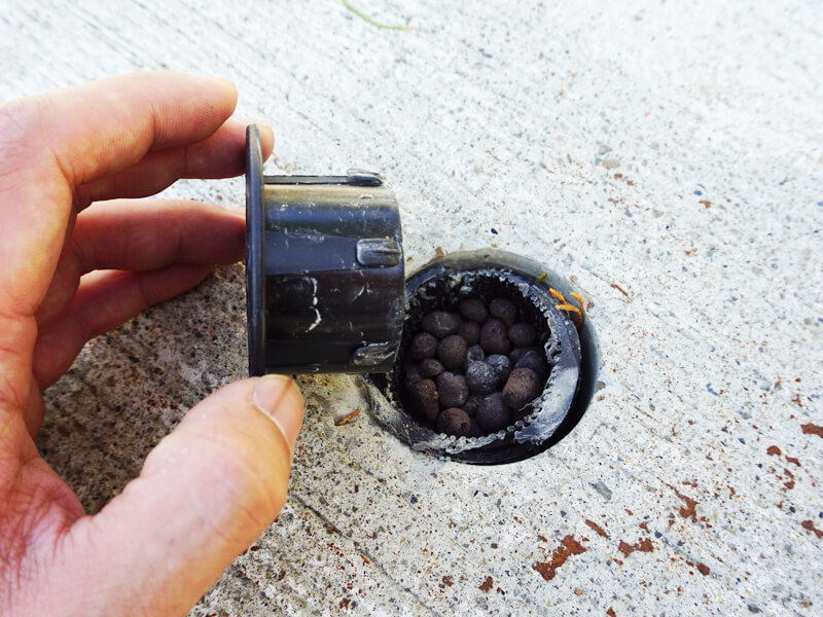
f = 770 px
Is the camera more than 10cm away from the circular hole in concrete seen at x=552, y=348? Answer: yes
Between the point at x=675, y=57 and the point at x=77, y=133, what's closest to the camera? Answer: the point at x=77, y=133
Let me know the depth of the point at x=150, y=230. Answer: 16.6cm
how far away is the point at x=14, y=265 from the camera in this shot Answer: 12.2cm
What is the true 3D distance from the point at x=77, y=133 to the circular hole in concrete seen at x=552, y=348? Answer: 10.8cm
What's the spatial distance between the point at x=14, y=265 and the point at x=150, y=230? Answer: 4.5cm
